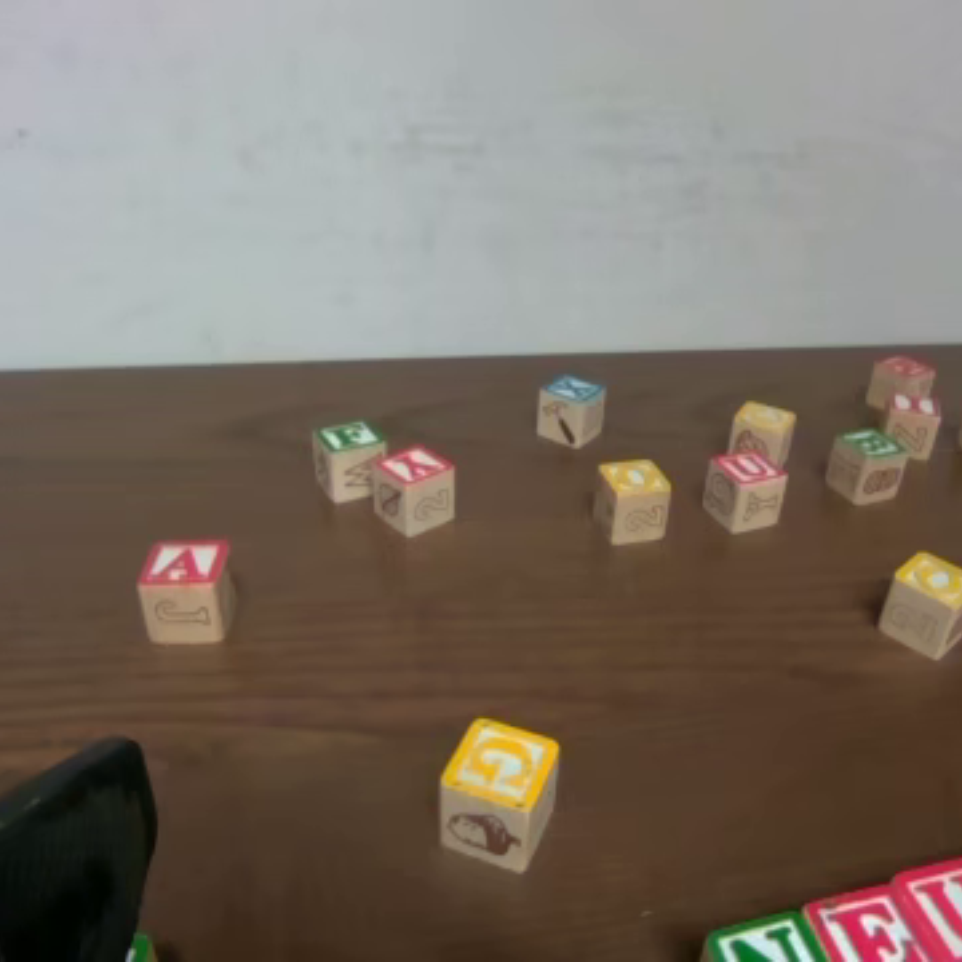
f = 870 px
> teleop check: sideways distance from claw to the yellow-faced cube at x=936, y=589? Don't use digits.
Sixteen centimetres to the right
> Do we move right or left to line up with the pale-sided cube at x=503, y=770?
Left
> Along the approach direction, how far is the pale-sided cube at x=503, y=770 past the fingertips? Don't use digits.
Thirteen centimetres
